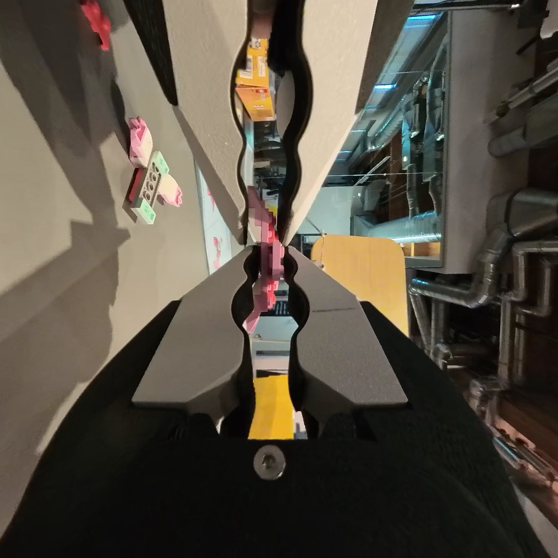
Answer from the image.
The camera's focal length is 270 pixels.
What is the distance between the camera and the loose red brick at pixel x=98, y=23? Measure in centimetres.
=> In this image, the depth of the loose red brick at pixel x=98, y=23 is roughly 13.1cm.
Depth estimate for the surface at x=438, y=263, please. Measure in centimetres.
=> The camera is separated from the surface at x=438, y=263 by 300.8cm.
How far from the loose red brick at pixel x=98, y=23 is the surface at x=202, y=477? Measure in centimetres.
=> Measured in 3D, the distance from the surface at x=202, y=477 to the loose red brick at pixel x=98, y=23 is 19.9cm.
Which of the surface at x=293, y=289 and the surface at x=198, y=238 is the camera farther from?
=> Of the surface at x=293, y=289 and the surface at x=198, y=238, the more remote from the camera is the surface at x=198, y=238.
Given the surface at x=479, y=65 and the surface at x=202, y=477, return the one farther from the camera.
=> Of the pair the surface at x=479, y=65 and the surface at x=202, y=477, the one farther out is the surface at x=479, y=65.
